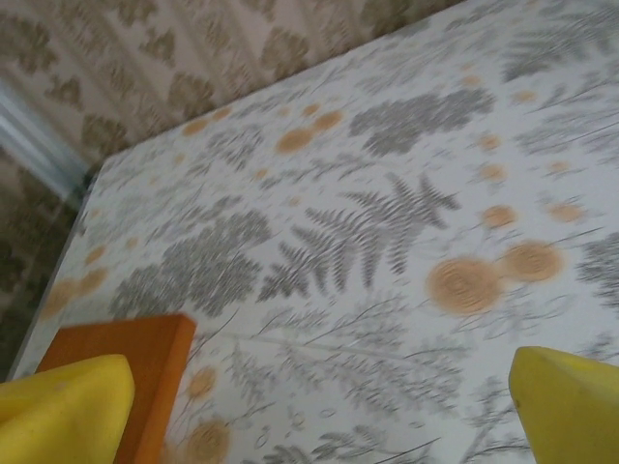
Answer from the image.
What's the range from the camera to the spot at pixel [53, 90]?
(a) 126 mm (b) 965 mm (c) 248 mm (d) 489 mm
d
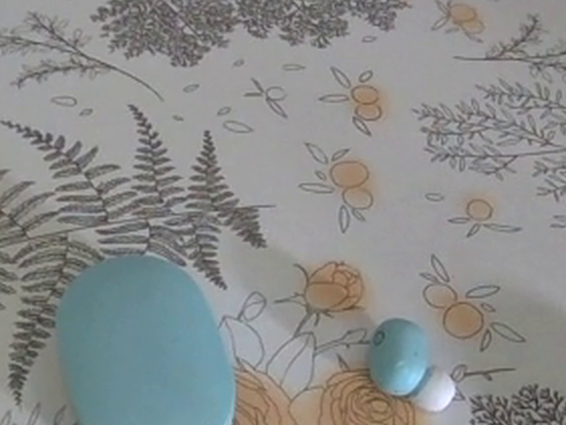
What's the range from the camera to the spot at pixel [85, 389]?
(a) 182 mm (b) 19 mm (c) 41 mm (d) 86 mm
a
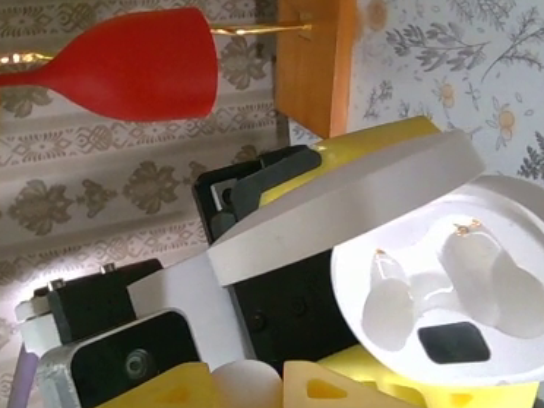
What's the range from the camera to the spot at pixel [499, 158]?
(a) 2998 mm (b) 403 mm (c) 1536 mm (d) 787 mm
b
